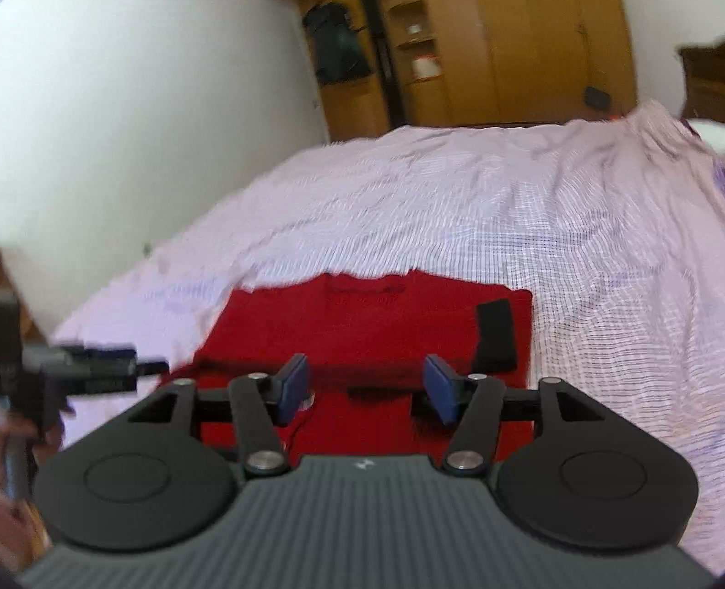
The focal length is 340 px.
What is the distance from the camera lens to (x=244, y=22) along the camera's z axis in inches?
86.17

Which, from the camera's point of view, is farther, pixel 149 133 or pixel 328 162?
pixel 149 133

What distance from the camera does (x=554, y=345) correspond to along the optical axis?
1.019 feet

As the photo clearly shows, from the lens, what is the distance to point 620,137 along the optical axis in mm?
888

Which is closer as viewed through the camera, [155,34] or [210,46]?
[155,34]

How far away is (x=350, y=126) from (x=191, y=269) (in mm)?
2987

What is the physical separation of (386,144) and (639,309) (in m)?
1.21

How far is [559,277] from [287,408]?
1.359 feet

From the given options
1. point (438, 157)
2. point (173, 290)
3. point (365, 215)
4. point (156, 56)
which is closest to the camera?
point (173, 290)

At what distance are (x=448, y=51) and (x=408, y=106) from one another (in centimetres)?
75.4

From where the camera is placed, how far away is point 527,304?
0.35 metres

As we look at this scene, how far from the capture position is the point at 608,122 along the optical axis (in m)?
1.08

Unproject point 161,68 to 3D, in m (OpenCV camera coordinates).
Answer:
(-1.382, -1.530, 1.627)

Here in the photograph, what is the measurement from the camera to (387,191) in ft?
2.71

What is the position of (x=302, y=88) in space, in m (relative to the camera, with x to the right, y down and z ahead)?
(-0.630, -2.130, 3.014)

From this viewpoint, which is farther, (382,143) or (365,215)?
(382,143)

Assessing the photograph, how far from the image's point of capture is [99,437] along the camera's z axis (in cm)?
5.3

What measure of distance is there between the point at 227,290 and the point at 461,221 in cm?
43.6

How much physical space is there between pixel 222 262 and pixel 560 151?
0.97 meters

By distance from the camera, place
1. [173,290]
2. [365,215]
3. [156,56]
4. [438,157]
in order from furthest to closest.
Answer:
[156,56] > [438,157] > [365,215] > [173,290]

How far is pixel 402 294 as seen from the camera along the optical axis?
453 millimetres

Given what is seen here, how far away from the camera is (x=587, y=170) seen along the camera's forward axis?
2.119 feet

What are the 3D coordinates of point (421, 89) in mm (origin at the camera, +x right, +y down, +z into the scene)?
(511, -1774, 2537)
